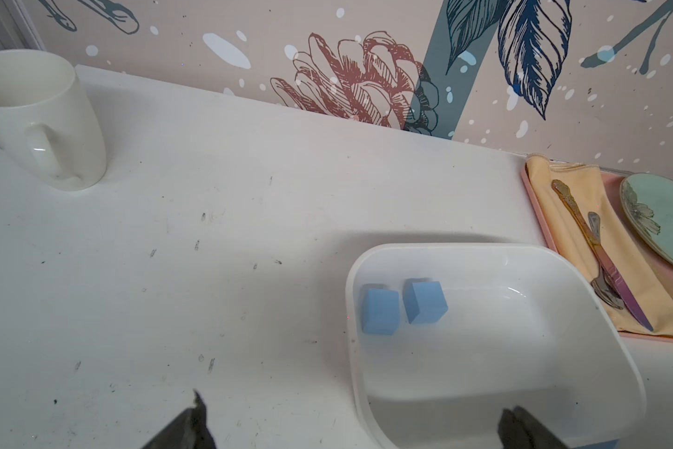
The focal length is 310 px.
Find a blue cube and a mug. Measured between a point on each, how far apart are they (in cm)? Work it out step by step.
Blue cube: at (423, 293), depth ~ 30.5 cm
Mug: at (19, 91), depth ~ 28.7 cm
Difference in the image plane ~ 41.4 cm
Depth difference = 30.5 - 28.7 = 1.8 cm
Distance = sqrt(difference in the image plane**2 + depth difference**2) = sqrt(41.4**2 + 1.8**2) = 41.4 cm
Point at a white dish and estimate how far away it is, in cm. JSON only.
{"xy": [525, 344], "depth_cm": 33.0}
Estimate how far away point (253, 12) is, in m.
0.411
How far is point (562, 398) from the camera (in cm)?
30.6
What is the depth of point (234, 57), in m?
0.450
